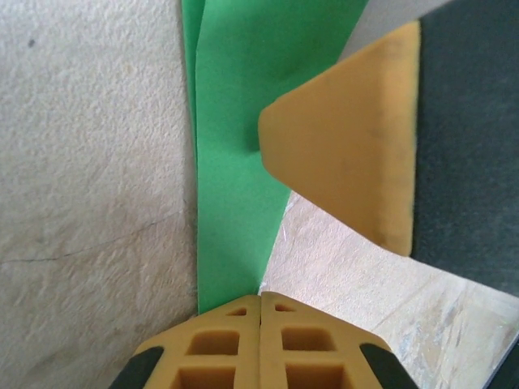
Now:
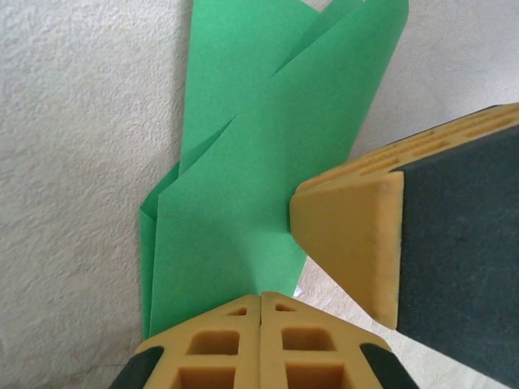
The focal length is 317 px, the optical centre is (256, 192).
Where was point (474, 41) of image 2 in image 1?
out of view
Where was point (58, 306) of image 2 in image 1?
out of view
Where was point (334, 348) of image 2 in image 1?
on the gripper
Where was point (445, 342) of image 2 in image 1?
moved
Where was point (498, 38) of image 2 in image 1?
out of view
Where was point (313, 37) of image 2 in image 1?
out of view
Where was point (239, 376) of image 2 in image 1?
on the gripper
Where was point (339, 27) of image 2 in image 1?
out of view
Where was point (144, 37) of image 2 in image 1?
out of view
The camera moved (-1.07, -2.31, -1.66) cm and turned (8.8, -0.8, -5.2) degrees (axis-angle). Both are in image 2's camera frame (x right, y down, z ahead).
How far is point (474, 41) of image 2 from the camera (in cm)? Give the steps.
In image 1: out of view, so can't triangulate
Estimated depth ≈ 15.2 cm
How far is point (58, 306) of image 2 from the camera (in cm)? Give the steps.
In image 1: out of view, so can't triangulate
Estimated depth ≈ 6.7 cm
